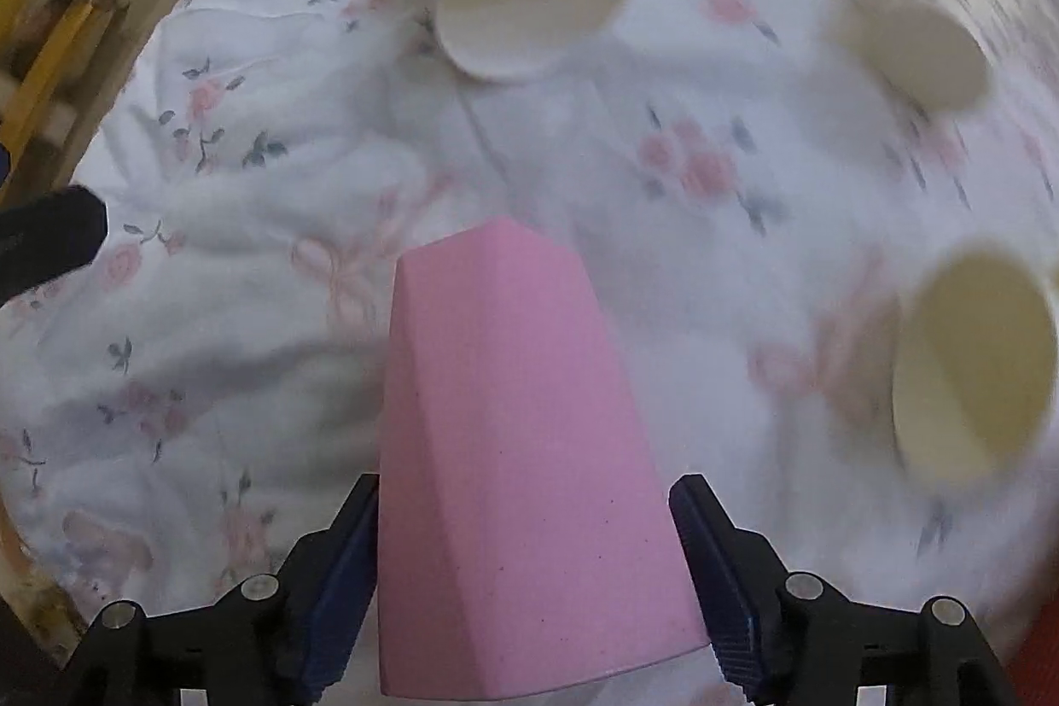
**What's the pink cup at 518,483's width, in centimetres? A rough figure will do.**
5 cm

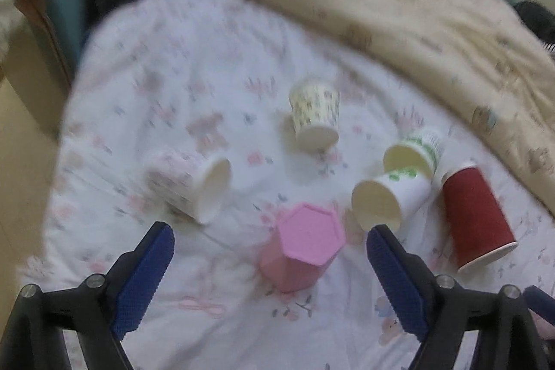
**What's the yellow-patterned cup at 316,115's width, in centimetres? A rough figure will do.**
6 cm

